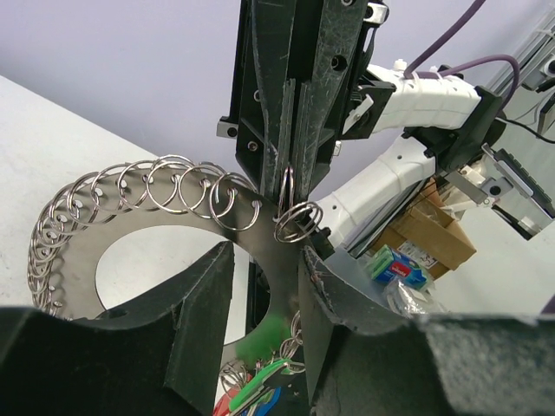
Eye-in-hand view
Question: How do the surface at (x=37, y=73) and the keys located at (x=260, y=386) compare, which is closer to the camera?
Answer: the keys located at (x=260, y=386)

Question: How far does the camera sit from the surface at (x=479, y=26)?
Answer: 63.9 cm

Question: Can you tell if the surface at (x=109, y=265) is more than 30 cm away from the camera? Reply YES or NO.
Answer: YES

Question: Compared with the surface at (x=47, y=268), is the surface at (x=70, y=178) farther from the camera? Reply YES or NO.
Answer: YES

Question: depth of the surface at (x=192, y=216)
Answer: 15.6 cm

Question: depth of the surface at (x=499, y=53)
Answer: 66.4 cm

Question: Length of the straight line joining the surface at (x=70, y=178) and the surface at (x=479, y=26)?
Answer: 76.9 cm

